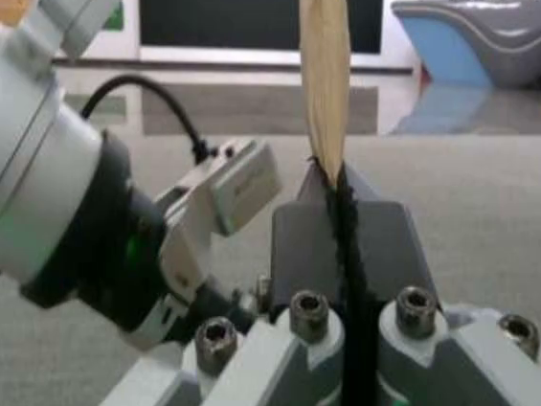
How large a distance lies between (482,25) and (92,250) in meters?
5.029

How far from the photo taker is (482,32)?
178.00 inches

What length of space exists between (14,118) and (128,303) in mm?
69

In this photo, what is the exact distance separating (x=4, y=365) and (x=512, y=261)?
1295mm

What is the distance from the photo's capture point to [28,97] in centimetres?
17.5

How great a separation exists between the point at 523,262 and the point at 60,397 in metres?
1.229

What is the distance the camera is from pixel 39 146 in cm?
17.8

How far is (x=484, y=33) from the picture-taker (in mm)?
4516

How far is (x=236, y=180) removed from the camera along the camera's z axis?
0.230m

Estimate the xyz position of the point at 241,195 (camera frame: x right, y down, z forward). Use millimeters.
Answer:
(-14, -3, 232)

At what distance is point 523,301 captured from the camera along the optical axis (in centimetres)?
114.0

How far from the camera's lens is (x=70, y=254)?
0.598ft

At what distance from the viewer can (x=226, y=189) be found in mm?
227

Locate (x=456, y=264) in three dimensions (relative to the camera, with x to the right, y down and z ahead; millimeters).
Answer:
(523, 130, 1302)

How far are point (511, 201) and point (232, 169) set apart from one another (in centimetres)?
190.0

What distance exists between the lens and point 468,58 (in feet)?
15.108

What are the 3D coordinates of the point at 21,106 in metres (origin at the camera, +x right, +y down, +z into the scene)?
(-0.090, -0.026, 0.172)
